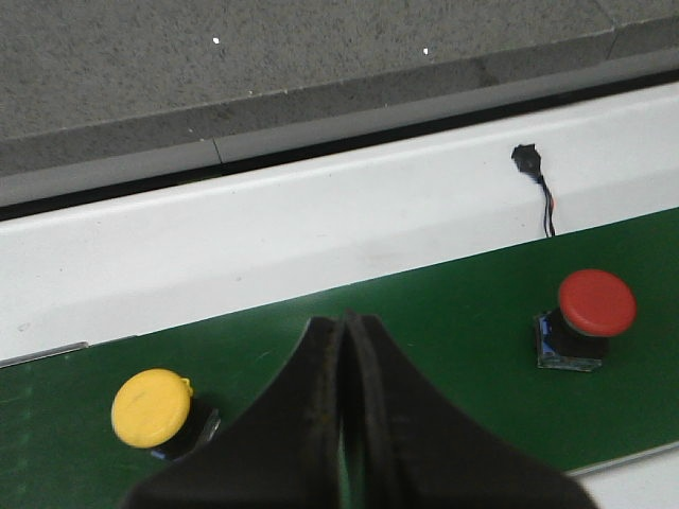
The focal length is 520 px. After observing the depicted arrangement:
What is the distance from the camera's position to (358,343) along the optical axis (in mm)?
102

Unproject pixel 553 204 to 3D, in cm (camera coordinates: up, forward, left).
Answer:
(2.5, 47.5, -19.3)

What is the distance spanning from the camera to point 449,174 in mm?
506

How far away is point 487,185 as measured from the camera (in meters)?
0.495

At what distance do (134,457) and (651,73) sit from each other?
0.592 metres

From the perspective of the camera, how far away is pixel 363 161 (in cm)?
51.9

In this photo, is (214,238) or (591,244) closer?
(591,244)

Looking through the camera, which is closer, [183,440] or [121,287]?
[183,440]

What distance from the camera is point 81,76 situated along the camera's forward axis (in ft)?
1.507

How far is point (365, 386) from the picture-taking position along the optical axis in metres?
0.087

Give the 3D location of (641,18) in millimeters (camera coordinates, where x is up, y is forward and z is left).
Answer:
(190, 468, -269)

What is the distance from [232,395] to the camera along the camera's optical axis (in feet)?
1.077

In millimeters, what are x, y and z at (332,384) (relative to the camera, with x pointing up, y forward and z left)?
(-25, 86, 1)

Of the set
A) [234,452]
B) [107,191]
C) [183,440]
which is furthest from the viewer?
[107,191]

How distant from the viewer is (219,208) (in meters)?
0.494

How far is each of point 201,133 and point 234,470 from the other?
0.426 m

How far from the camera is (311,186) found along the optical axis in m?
0.505

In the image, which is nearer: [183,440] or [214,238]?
[183,440]

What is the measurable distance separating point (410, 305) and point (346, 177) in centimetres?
19.0

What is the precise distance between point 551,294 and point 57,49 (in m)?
0.471

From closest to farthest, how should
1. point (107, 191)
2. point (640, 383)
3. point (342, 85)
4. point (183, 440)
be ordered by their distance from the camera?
point (183, 440) < point (640, 383) < point (342, 85) < point (107, 191)

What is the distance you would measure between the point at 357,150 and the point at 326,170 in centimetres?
4.0

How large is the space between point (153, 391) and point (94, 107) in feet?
0.907
